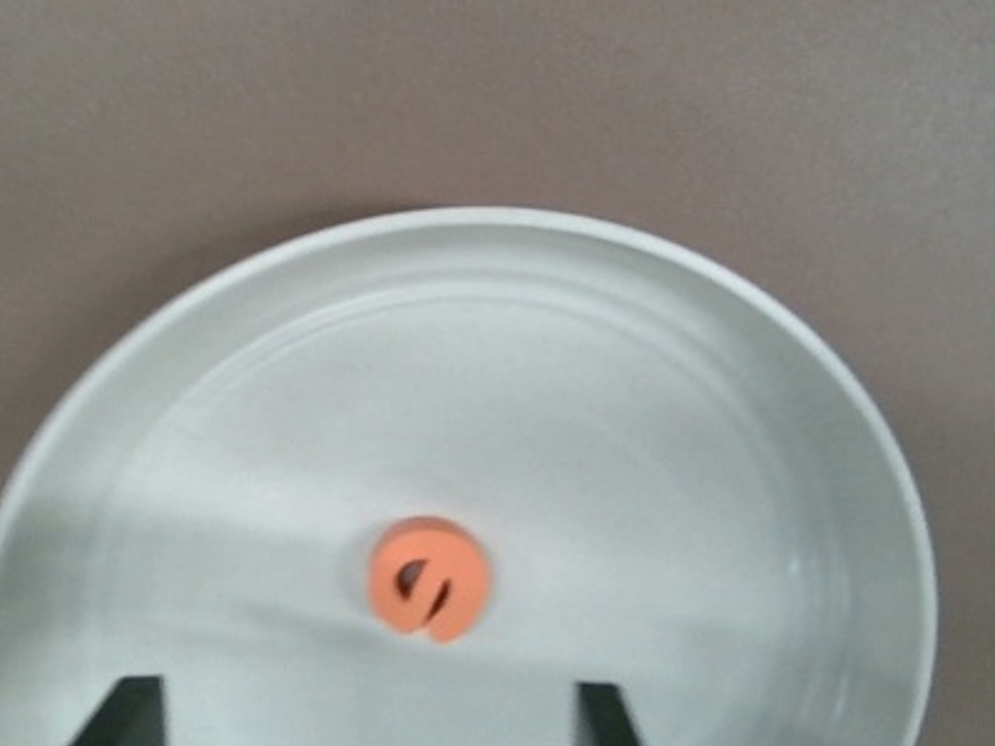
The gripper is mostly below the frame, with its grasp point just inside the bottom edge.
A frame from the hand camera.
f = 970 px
How far are the tips of the gripper jaws from the beige plate @ (682, 423)? Reply in plain English. Measured from the fingertips, the beige plate @ (682, 423) is 0.089 metres away.
